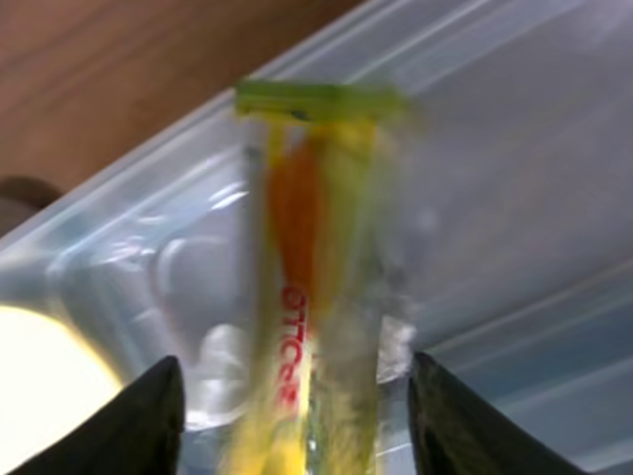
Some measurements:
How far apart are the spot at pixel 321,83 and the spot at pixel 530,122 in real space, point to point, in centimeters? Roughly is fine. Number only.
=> 10
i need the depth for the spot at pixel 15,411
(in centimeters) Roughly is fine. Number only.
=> 25
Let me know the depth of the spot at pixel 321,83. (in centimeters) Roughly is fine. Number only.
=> 21
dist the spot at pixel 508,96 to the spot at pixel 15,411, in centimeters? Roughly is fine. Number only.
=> 33
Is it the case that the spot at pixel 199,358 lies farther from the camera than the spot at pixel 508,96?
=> Yep.
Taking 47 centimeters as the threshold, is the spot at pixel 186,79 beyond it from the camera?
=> Nope.
